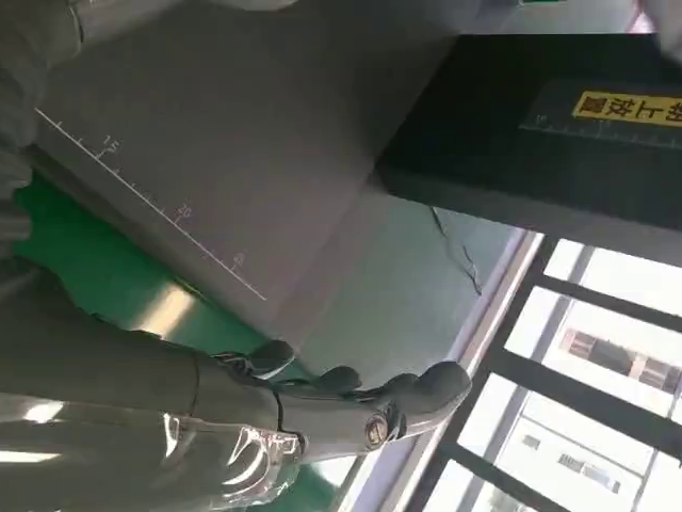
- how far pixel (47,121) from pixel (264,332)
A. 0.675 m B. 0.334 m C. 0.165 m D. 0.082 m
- C.
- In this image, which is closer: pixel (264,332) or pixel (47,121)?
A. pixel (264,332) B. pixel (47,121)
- B.
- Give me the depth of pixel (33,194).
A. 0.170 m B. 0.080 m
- A.
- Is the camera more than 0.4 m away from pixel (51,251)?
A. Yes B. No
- B.
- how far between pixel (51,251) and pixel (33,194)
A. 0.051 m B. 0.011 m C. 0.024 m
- C.
